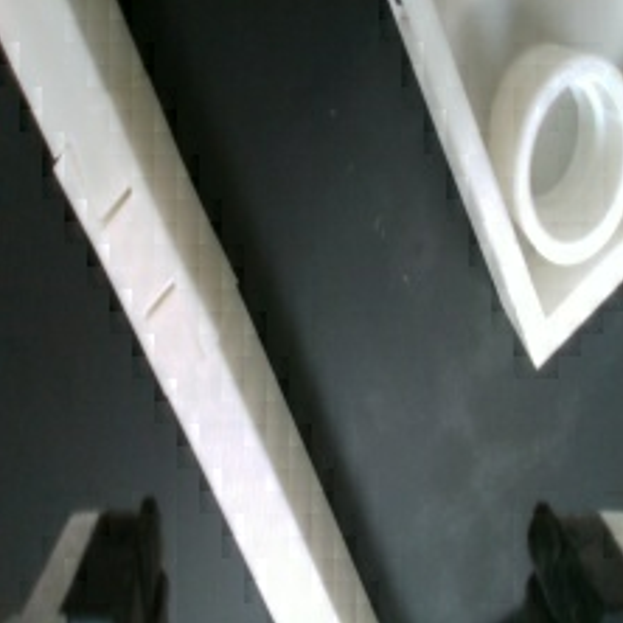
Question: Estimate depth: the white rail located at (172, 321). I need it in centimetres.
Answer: The camera is 13.6 cm from the white rail located at (172, 321).

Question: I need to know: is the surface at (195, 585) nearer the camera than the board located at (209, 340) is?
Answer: No

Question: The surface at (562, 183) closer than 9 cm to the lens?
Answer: No

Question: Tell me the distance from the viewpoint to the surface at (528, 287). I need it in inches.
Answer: 5.0 in.

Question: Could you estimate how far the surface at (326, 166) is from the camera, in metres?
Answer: That's 0.154 m.

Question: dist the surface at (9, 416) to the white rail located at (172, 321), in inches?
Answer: Straight line: 3.7 in.

